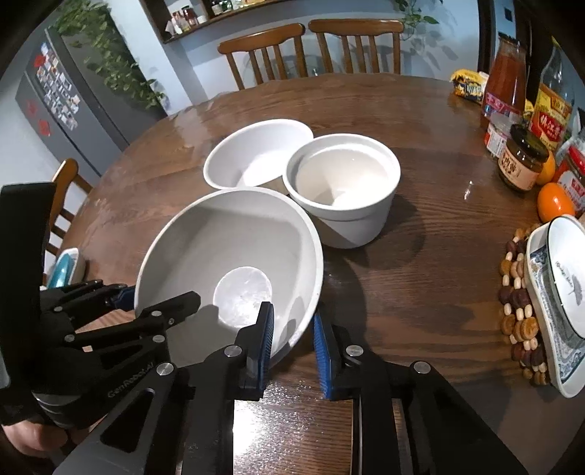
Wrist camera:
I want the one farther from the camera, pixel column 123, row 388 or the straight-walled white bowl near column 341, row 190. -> Farther: the straight-walled white bowl near column 341, row 190
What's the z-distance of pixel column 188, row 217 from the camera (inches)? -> 6.6 inches.
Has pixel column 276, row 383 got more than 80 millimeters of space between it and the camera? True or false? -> true
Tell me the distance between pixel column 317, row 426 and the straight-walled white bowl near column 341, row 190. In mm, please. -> Approximately 187 millimeters.
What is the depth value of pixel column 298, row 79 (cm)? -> That's 40.9 centimeters.
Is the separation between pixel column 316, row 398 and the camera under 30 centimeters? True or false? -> true
